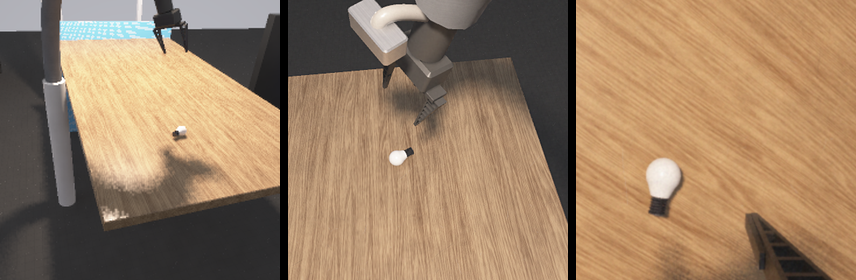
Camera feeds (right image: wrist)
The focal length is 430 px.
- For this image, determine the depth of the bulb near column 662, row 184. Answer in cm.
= 37.5
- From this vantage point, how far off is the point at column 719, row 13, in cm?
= 42.2
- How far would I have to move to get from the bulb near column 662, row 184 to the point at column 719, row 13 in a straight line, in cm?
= 17.6
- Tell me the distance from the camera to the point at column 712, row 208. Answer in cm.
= 42.5
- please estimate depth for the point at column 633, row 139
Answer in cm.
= 39.4
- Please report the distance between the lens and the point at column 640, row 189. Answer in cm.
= 39.8
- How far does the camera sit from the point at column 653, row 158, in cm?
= 40.2
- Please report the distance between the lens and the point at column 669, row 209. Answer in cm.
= 40.9
